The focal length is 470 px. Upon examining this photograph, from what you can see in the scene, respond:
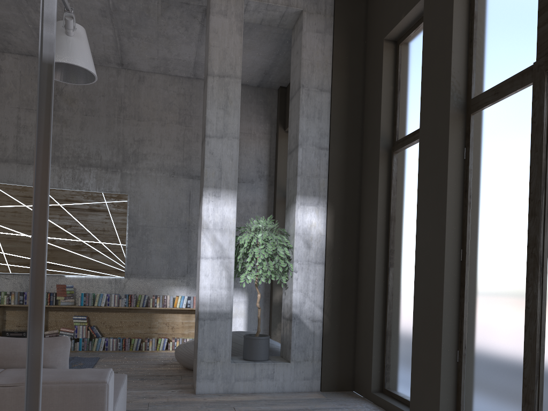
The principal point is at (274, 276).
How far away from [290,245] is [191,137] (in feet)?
13.5

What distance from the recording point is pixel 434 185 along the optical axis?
4.38 metres

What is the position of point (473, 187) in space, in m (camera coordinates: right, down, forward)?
(1.76, -0.78, 4.15)

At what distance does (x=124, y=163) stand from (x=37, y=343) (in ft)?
23.5

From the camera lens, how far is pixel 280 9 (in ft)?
19.2

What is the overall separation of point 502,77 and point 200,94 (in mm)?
6286

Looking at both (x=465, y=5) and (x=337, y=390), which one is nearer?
(x=465, y=5)

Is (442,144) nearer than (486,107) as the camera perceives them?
No

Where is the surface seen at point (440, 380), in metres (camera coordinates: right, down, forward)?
(1.48, 0.93, 4.18)

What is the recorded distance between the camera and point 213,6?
556 cm

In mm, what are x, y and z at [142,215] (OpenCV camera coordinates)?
(-2423, -1111, 8654)

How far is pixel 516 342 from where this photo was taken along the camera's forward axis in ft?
11.8

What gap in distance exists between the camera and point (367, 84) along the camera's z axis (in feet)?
19.4

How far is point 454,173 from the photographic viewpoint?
13.8 ft

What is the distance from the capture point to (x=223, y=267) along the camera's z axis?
18.4 ft

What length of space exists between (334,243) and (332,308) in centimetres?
82

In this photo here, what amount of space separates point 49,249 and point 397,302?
20.0 ft

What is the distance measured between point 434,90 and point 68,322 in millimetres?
6987

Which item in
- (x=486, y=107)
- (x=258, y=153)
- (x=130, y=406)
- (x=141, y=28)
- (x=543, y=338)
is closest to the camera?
(x=543, y=338)

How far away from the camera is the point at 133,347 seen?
8369 millimetres

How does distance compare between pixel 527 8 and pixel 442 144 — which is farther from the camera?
pixel 442 144

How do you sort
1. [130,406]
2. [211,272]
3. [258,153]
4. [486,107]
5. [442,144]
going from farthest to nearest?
[258,153]
[211,272]
[130,406]
[442,144]
[486,107]

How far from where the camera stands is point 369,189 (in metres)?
5.75
